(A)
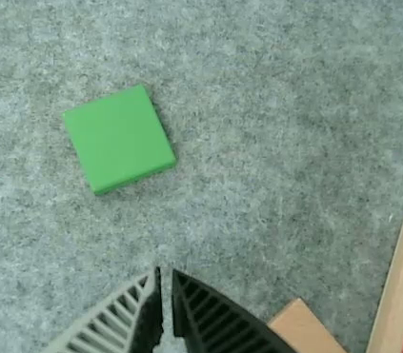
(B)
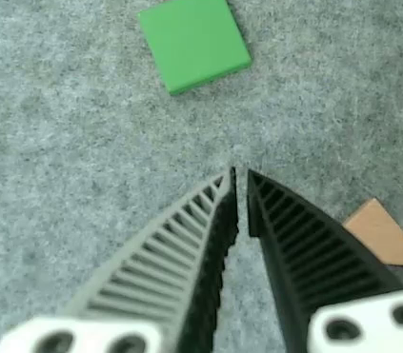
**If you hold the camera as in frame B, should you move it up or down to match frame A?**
up

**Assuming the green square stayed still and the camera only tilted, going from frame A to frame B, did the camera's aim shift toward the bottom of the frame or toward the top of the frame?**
toward the bottom of the frame

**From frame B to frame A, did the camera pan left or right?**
right

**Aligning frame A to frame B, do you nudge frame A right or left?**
right

